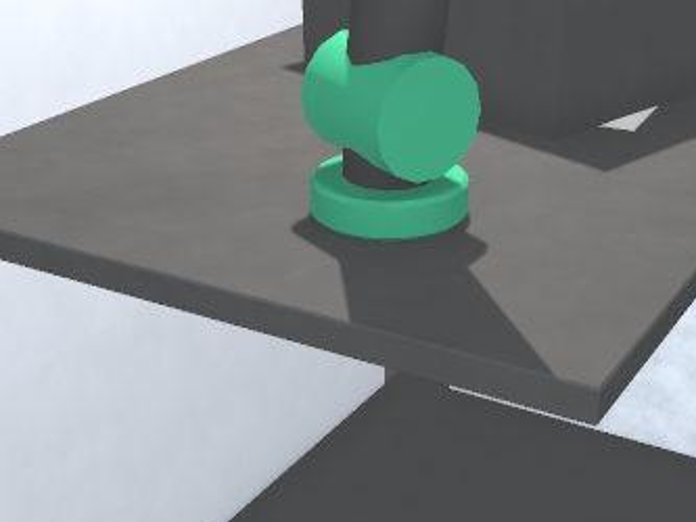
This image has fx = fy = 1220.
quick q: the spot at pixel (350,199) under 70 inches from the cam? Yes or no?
yes
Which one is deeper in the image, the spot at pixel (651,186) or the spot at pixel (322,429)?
the spot at pixel (322,429)
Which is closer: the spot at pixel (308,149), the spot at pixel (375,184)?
the spot at pixel (375,184)
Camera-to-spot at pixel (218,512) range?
80 inches
